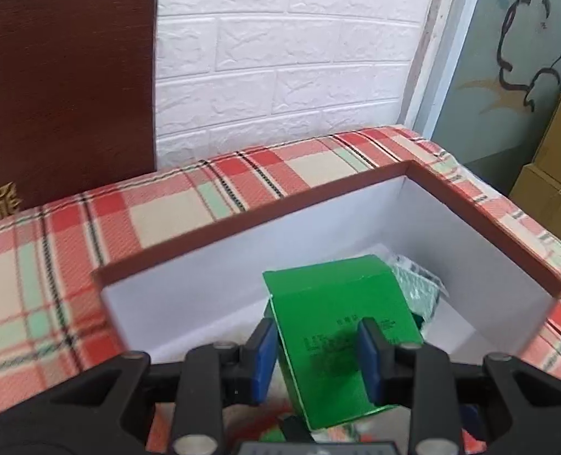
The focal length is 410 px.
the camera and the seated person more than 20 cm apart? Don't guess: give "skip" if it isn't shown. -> skip
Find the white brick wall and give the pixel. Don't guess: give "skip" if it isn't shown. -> (301, 18)
